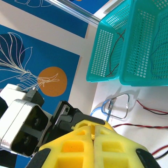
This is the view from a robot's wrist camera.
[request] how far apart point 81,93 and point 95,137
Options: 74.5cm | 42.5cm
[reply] 74.5cm
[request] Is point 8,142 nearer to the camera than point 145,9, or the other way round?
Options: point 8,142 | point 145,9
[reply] point 8,142
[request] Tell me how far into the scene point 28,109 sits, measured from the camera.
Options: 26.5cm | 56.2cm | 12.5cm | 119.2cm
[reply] 12.5cm
